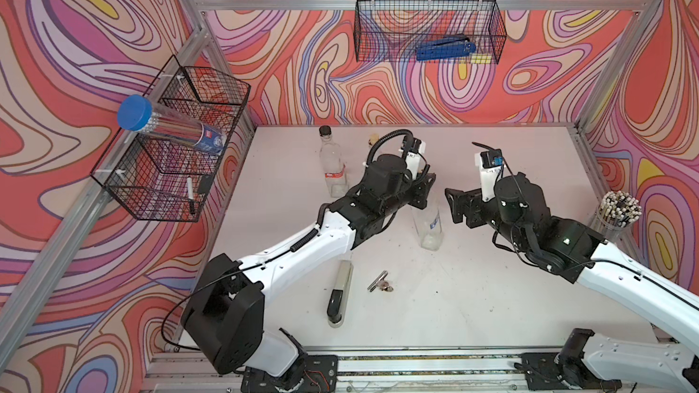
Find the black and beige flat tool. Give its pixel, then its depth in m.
(336, 305), 0.796 m
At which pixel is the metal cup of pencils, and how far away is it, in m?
(619, 208), 0.801 m
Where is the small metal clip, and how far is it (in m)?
(379, 281), 0.873 m
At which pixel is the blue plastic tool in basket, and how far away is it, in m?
(462, 45), 0.879 m
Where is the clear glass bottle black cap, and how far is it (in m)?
(329, 151), 0.890 m
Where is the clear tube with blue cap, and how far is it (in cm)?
(136, 112), 63.3 cm
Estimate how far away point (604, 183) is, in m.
1.13
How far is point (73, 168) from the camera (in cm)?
58.6
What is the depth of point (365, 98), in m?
1.19
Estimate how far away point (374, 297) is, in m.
0.85
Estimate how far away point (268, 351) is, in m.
0.54
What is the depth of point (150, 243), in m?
0.78
